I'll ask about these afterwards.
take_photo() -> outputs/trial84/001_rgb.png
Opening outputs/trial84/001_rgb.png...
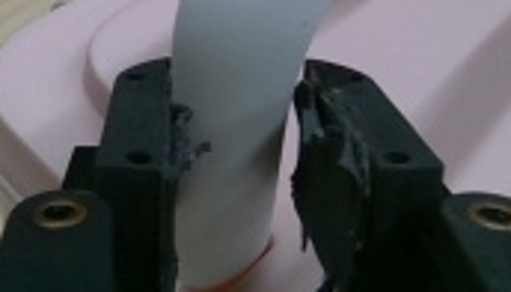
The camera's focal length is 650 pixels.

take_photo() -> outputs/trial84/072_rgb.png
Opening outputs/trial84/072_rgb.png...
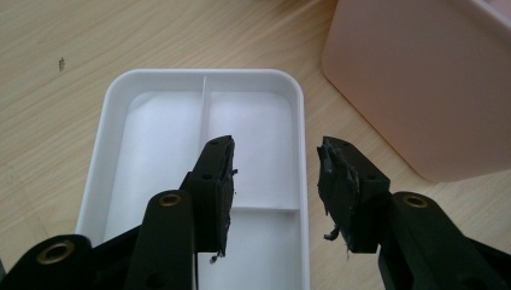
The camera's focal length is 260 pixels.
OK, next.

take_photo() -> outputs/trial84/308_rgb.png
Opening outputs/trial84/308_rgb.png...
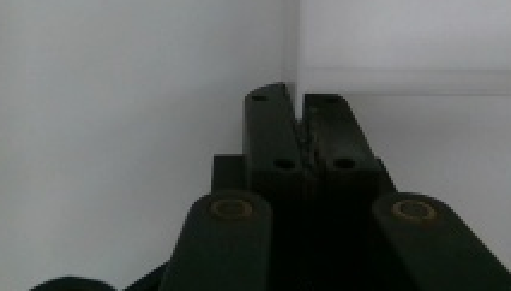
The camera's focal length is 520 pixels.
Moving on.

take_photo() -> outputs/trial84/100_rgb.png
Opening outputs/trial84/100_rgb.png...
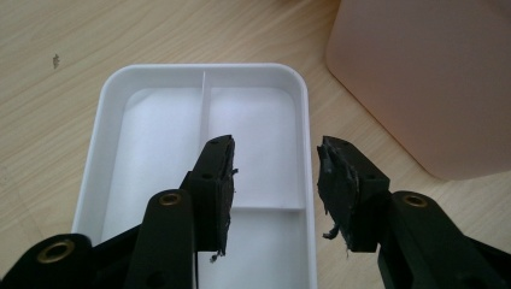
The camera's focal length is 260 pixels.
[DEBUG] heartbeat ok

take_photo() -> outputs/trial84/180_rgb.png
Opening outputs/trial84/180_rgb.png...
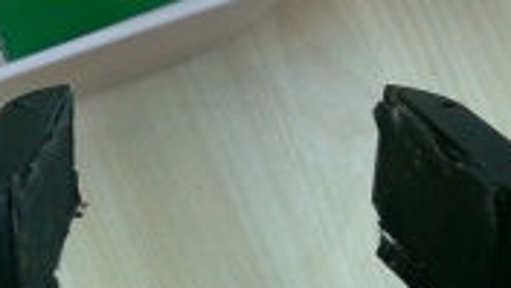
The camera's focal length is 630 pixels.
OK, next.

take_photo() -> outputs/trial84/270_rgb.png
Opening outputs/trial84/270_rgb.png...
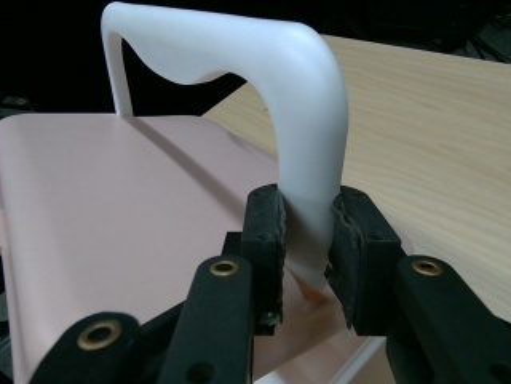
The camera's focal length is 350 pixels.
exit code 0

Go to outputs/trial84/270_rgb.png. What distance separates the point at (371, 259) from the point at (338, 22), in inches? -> 62.3 inches
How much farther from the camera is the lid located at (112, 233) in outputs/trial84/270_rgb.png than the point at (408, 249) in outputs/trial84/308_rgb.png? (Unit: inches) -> 2.2 inches
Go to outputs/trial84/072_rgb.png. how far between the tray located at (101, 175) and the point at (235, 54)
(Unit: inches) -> 6.1 inches
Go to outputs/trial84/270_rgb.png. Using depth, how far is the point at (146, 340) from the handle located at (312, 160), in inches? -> 1.9 inches
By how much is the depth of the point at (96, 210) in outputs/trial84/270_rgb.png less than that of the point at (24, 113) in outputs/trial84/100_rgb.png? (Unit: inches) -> 3.5 inches
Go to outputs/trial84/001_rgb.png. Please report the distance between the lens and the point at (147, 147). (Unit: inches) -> 3.1 inches
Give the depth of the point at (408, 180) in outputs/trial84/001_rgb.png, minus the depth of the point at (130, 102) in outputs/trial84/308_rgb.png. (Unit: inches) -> -1.6 inches
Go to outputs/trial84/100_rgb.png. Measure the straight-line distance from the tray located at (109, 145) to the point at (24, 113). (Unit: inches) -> 3.7 inches
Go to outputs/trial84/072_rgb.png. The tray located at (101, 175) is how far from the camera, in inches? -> 7.9 inches
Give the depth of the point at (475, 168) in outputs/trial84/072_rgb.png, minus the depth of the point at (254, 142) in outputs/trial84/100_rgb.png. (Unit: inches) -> -2.3 inches
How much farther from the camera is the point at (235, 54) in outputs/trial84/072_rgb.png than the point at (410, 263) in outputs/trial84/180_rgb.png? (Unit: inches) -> 6.0 inches
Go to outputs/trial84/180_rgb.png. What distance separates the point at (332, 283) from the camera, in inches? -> 11.0 inches
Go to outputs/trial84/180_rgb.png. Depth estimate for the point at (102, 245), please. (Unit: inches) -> 10.0 inches
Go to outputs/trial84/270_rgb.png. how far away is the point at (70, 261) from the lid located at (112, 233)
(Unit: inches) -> 0.7 inches
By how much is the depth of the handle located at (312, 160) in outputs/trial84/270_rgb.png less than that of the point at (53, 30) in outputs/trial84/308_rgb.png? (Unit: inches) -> 1.4 inches
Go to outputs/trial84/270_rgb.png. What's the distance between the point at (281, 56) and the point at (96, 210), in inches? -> 3.9 inches
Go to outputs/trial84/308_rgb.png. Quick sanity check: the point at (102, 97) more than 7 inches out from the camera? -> no
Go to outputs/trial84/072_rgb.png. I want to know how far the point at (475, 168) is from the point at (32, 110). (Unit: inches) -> 13.6 inches
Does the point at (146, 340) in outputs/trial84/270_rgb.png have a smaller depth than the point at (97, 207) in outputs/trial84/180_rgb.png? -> yes
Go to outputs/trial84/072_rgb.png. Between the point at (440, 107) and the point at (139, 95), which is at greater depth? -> the point at (139, 95)
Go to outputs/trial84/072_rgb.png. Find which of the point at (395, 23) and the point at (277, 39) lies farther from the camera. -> the point at (277, 39)
